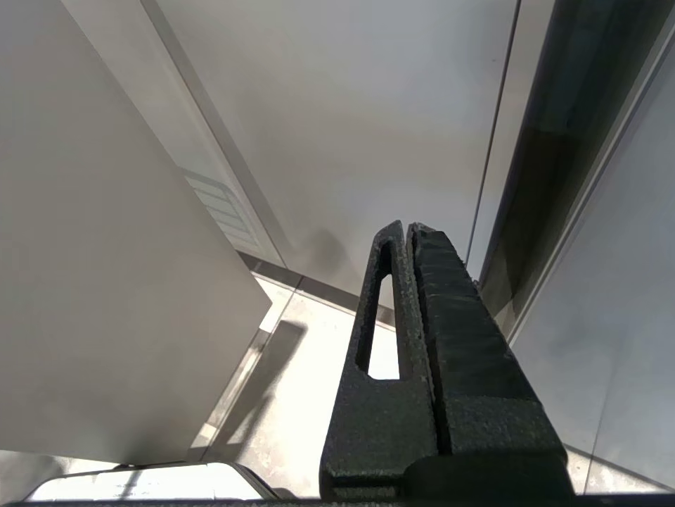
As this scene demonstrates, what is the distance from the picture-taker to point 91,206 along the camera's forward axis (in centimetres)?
41.4

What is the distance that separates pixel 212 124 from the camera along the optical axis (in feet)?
1.730

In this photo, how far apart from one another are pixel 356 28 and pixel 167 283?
35.4 cm

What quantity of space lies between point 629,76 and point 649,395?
1.067 ft

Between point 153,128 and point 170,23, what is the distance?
20.3 centimetres

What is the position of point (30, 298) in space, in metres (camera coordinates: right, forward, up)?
(-0.253, 0.391, -0.037)

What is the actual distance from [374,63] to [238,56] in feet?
0.445

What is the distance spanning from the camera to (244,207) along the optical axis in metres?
0.683

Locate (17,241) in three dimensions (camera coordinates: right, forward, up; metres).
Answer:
(-0.247, 0.368, 0.009)

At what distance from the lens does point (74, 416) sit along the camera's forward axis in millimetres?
470

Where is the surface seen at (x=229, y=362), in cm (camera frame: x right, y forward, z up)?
(-17.2, 73.5, -17.3)

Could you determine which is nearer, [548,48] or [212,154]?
[548,48]

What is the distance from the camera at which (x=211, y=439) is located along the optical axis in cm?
81.3

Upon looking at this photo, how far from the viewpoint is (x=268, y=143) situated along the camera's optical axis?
50.7 centimetres

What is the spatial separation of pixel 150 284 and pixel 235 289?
17.8 cm

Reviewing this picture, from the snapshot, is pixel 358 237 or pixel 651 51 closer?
pixel 651 51

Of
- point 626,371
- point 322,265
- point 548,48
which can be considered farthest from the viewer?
point 322,265

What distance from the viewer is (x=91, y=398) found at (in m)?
0.482

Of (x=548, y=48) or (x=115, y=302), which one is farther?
(x=115, y=302)

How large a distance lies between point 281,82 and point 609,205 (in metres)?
0.296

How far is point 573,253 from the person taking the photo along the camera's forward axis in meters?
0.283

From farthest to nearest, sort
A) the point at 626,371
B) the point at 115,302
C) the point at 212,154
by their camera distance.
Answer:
the point at 212,154
the point at 115,302
the point at 626,371

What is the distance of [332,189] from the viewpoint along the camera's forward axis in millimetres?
527
